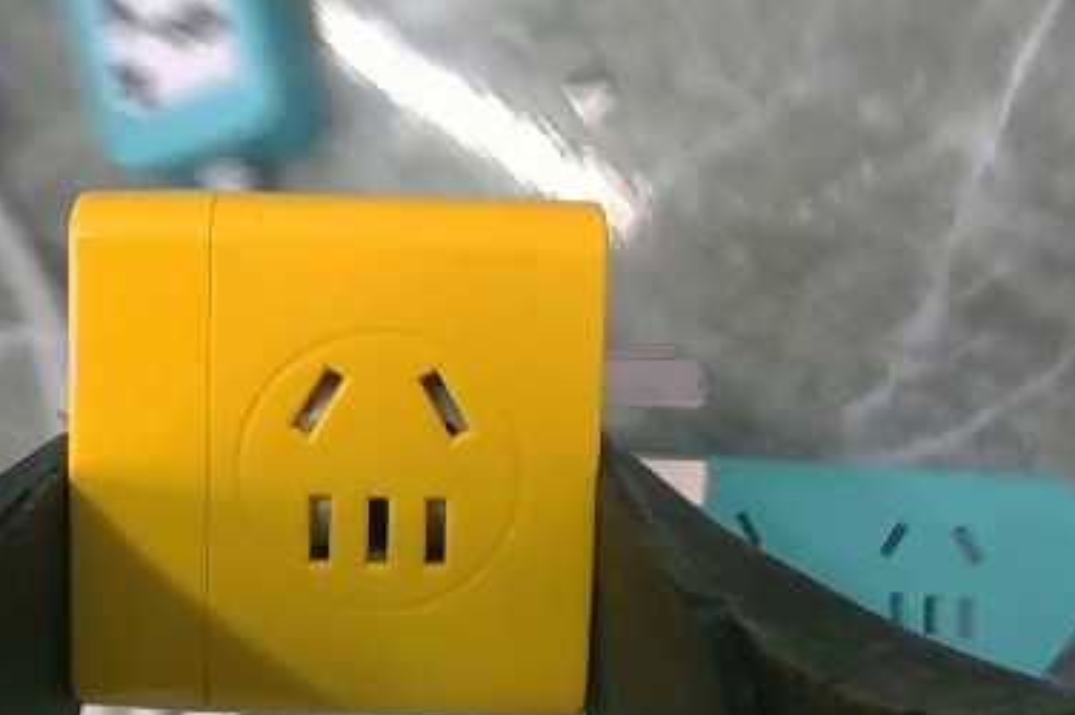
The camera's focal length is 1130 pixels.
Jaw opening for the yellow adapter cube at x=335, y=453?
5.9 cm
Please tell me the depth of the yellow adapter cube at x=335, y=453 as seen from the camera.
12.5 cm
